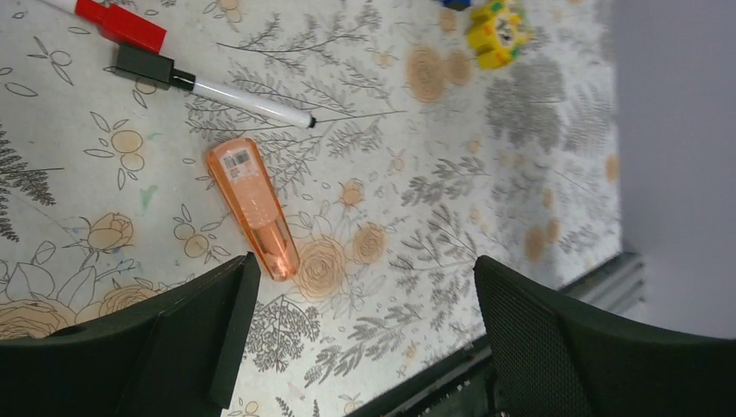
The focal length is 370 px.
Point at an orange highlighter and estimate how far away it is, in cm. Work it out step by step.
Pixel: (236, 165)
Opposite edges: (225, 143), (292, 275)
Size in pixels = √((292 − 225)² + (275 − 143)²) = 148 px
Real size ≈ 8.3 cm
Depth = focal length × real size ÷ size in pixels = 370 × 8.3 ÷ 148 = 20.8 cm
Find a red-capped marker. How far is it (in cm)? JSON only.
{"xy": [126, 28], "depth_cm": 16.7}
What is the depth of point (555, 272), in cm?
43.1
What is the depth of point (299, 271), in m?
0.235
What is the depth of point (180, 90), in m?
0.192
